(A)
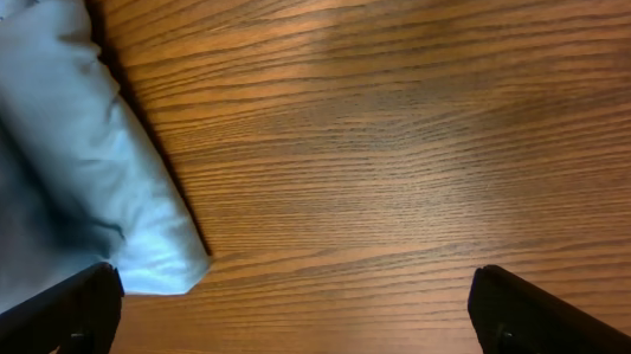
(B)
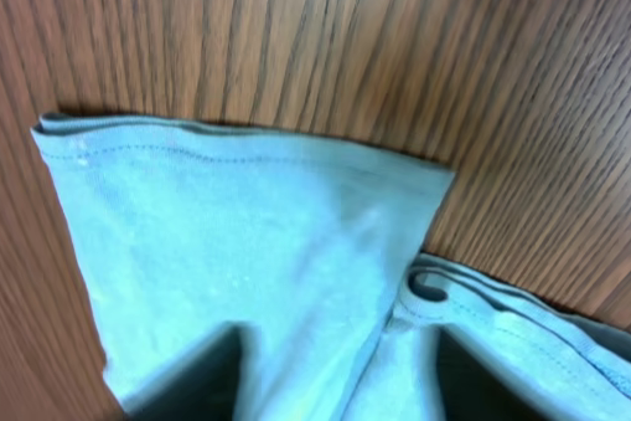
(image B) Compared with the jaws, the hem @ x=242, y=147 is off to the left.
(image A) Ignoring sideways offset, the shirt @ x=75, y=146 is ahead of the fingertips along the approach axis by 6 inches.
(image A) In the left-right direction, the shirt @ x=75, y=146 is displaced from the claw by 6 inches left.
